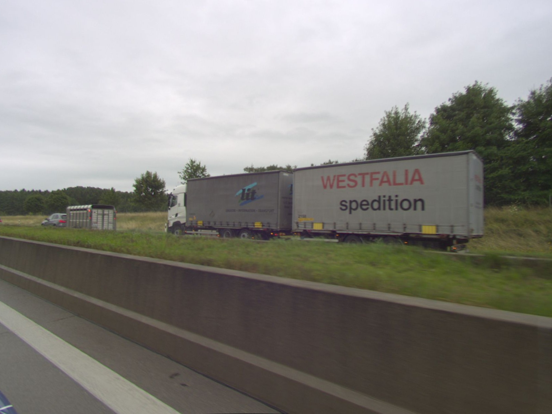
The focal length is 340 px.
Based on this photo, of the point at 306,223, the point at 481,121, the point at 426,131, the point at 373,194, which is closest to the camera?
the point at 373,194

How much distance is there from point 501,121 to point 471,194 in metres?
25.4

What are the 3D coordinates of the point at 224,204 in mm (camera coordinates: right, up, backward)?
(-3146, 170, -20534)

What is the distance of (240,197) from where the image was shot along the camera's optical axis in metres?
19.7

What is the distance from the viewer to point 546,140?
1207 inches

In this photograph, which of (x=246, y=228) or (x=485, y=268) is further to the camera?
(x=246, y=228)

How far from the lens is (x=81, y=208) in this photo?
24.8 m

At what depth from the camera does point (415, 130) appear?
125 ft

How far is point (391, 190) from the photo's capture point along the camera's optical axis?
14.6 m

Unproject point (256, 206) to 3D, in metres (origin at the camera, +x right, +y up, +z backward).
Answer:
(-1.12, 0.03, -19.00)

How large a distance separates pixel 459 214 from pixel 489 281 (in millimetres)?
10829

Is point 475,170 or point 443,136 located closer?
point 475,170

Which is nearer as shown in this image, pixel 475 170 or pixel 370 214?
pixel 475 170

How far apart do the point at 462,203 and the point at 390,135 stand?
27131 mm

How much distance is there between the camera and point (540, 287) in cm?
312

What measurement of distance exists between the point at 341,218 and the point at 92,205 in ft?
60.0

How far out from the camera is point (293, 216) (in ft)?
57.2

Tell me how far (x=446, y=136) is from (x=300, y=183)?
23711mm

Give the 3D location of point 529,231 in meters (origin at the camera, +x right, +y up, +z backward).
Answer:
(8.28, -0.78, -11.94)

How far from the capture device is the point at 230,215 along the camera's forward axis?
20115 millimetres

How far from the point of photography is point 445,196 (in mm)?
13493

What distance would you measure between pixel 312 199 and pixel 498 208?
24.4 feet

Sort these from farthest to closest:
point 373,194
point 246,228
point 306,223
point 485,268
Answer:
point 246,228, point 306,223, point 373,194, point 485,268
